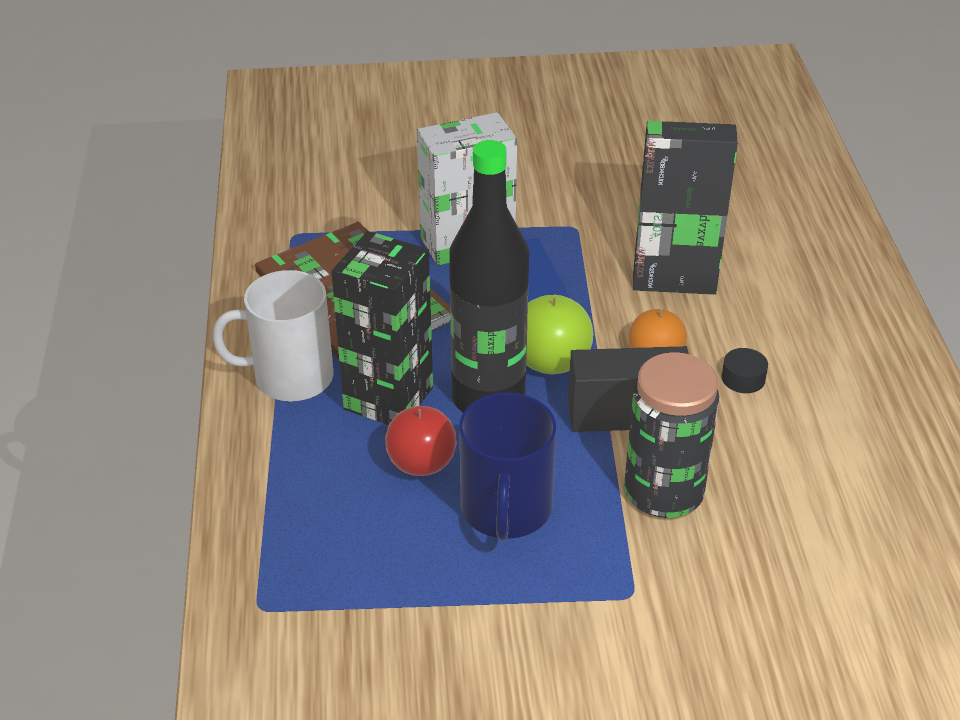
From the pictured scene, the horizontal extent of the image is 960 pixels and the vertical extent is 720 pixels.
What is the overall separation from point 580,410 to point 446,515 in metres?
0.175

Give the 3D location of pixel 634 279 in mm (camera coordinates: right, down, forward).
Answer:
(172, -90, 1583)

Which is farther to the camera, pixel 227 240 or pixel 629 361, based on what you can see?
pixel 227 240

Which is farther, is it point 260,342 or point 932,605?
point 260,342

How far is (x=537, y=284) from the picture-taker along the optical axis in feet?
5.086

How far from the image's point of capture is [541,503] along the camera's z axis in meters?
1.309

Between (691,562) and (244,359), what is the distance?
502 mm

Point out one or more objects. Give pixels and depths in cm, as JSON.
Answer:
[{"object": "box", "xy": [383, 326], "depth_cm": 134.4}, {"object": "cap", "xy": [744, 370], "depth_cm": 146.1}]

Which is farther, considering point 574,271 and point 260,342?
point 574,271

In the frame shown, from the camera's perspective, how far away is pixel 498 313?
1.346 m

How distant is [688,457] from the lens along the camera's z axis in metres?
1.281

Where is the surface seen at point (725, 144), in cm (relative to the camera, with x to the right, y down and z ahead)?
(25.2, -22.1, 145.6)

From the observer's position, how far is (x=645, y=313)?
1.484 m

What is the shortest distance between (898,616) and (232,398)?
27.00 inches

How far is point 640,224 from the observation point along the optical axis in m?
1.532

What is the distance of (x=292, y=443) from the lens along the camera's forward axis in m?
1.415

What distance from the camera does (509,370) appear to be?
1.401m

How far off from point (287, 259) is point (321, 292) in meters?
0.196
